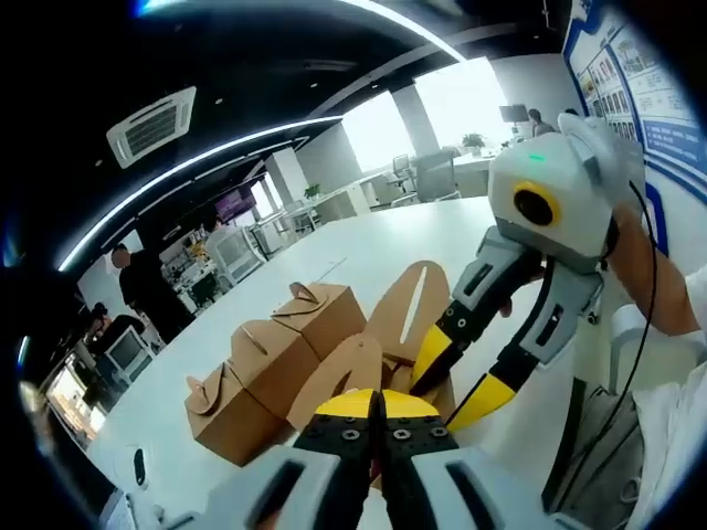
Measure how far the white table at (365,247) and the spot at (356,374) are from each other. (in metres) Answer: 0.583
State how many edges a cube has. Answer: 12 edges
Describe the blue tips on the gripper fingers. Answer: The gripper fingers' tips are yellow, not blue.
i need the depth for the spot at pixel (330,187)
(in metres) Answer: 5.565
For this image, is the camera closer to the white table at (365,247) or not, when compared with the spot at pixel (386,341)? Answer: no
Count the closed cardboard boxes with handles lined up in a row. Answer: Three
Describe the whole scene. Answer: A wide-angle view shows an office with a dark ceiling, strip lights and bright windows. In the foreground, grey and black grippers with yellow tips work around brown cardboard boxes on a large white table. People, chairs and desks are visible in the background.
